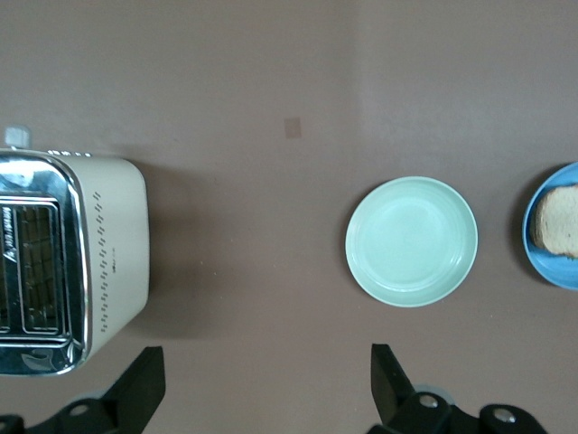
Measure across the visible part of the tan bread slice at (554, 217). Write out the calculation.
True size: about 9.6 cm
Opposite edges: (554, 189), (554, 253)
Apparent size = 253 - 189 = 64 px
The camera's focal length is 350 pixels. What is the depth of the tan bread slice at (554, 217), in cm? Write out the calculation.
Depth = focal length * true size / apparent size = 350 * 9.6 / 64 = 52.5 cm
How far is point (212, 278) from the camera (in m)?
0.555
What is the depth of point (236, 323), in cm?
56.5
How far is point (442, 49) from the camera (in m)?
0.503
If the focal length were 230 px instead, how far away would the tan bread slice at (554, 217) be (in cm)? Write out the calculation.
Depth = focal length * true size / apparent size = 230 * 9.6 / 64 = 34.5 cm
